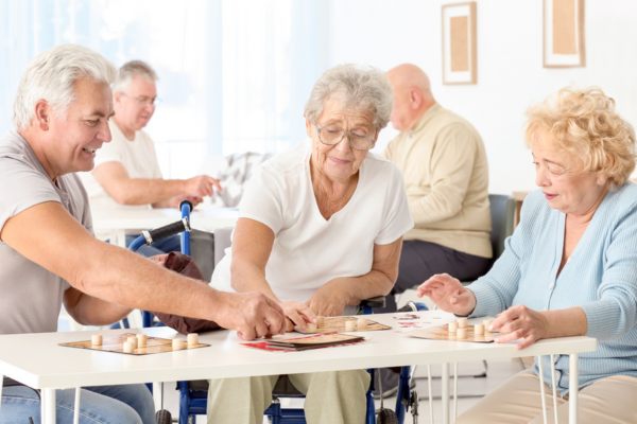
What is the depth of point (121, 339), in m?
3.014
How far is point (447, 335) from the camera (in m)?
3.090
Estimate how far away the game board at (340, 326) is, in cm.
319.1
